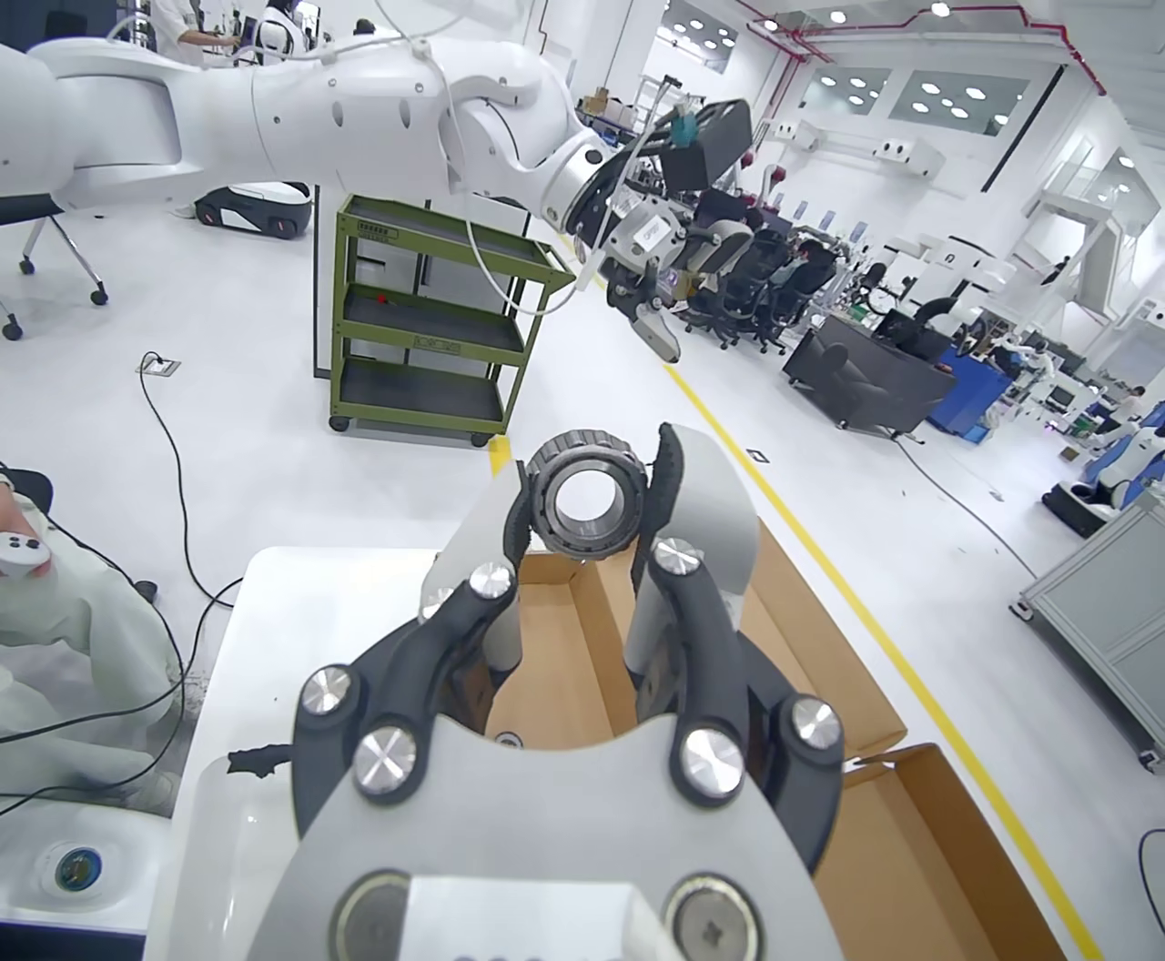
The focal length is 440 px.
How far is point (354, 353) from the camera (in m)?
1.729
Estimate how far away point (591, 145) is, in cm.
33.1
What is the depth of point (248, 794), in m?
0.373
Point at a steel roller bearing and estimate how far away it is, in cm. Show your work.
Position in the image: (576, 451)
Edges: (587, 430), (587, 559)
Size in the image = 559 - 430 = 129 px
Actual size ≈ 3.8 cm
Distance = focal length × actual size / size in the image = 440 × 3.8 / 129 = 13.0 cm
